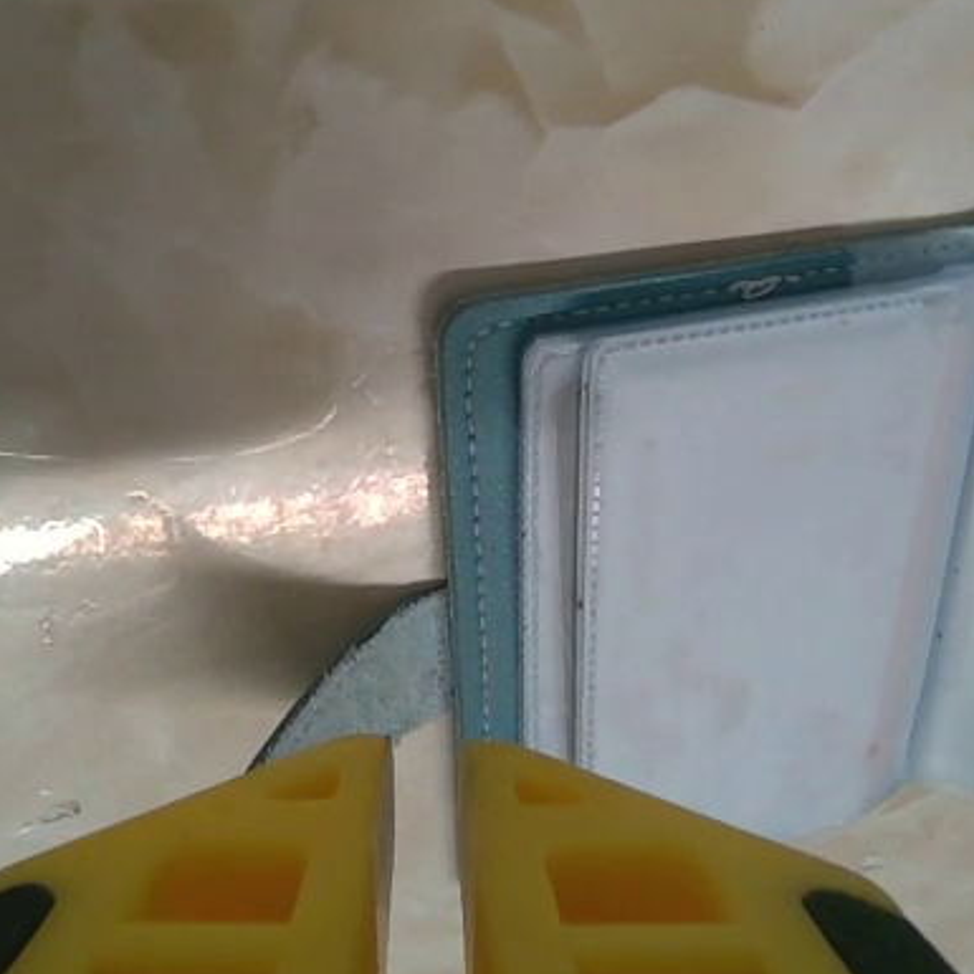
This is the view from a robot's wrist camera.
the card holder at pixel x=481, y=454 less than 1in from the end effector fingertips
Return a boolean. false
